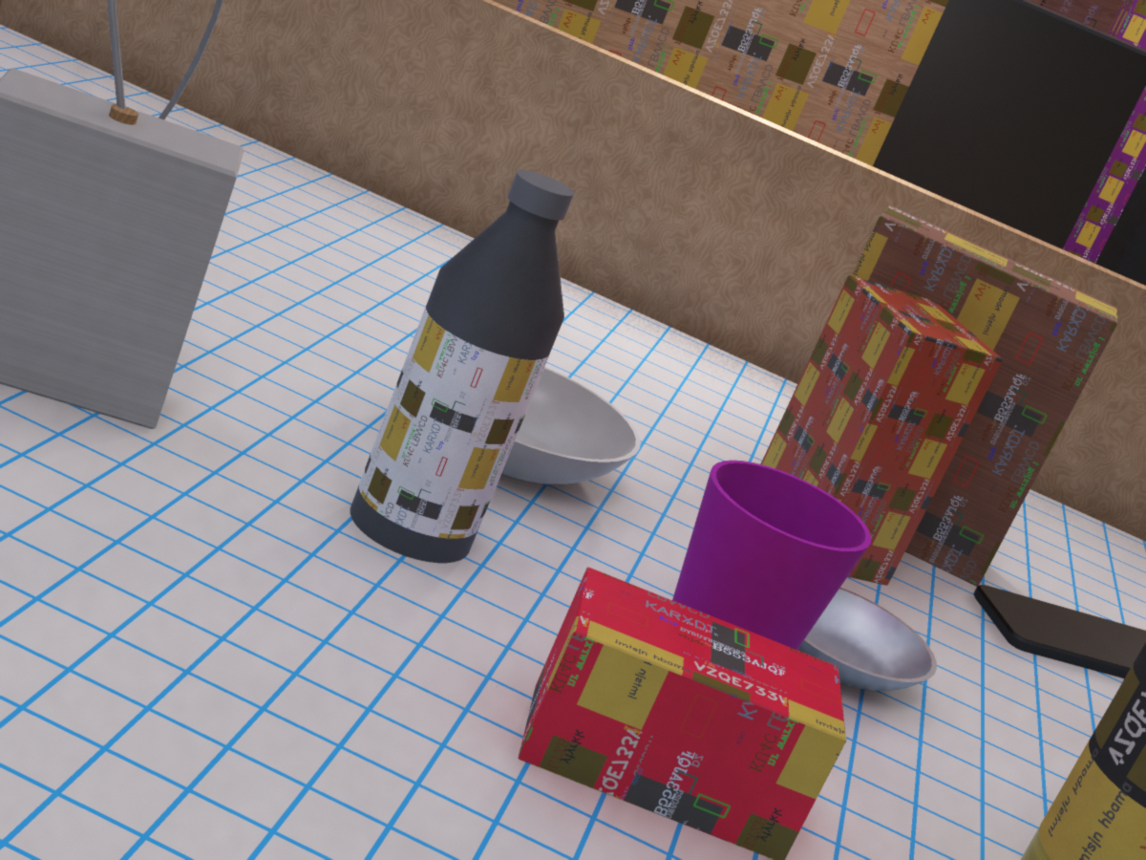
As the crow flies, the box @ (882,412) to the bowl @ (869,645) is one hundred forty-three millimetres.
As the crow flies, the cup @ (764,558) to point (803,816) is one hundred thirty-six millimetres.
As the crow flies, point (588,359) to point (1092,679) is four hundred twenty-five millimetres.
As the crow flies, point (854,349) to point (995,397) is one hundred nineteen millimetres.
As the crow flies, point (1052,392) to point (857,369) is one hundred forty-five millimetres.
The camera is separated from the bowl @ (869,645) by nine hundred seventy-eight millimetres.
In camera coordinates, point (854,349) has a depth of one thousand fifty-seven millimetres.
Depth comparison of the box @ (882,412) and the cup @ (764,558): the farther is the box.
